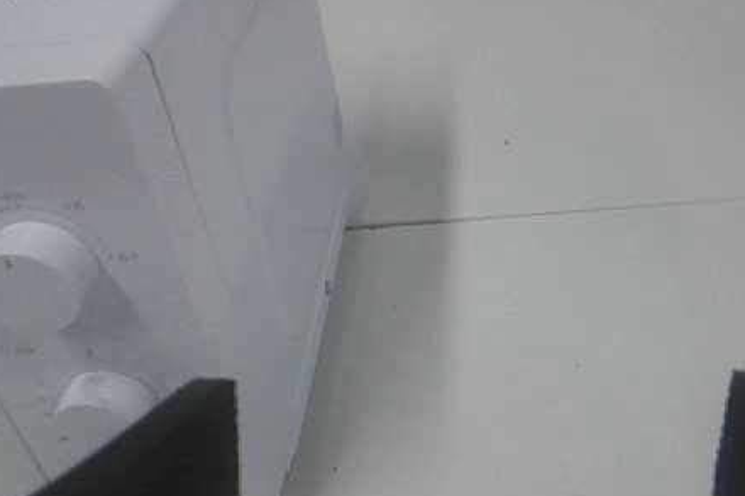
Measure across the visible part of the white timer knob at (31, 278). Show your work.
Actual size ≈ 4.1 cm
Endpoints: (7, 327), (57, 227)
Apparent size = √((57 − 7)² + (327 − 227)²) = 112 px
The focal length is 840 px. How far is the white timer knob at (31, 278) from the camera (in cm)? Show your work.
Distance = focal length × actual size ÷ apparent size = 840 × 4.1 ÷ 112 = 30.7 cm
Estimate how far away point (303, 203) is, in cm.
49.8
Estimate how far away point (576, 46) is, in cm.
82.8
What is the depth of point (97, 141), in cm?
28.0
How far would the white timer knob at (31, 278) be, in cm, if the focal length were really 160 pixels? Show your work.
Distance = focal length × actual size ÷ apparent size = 160 × 4.1 ÷ 112 = 5.9 cm
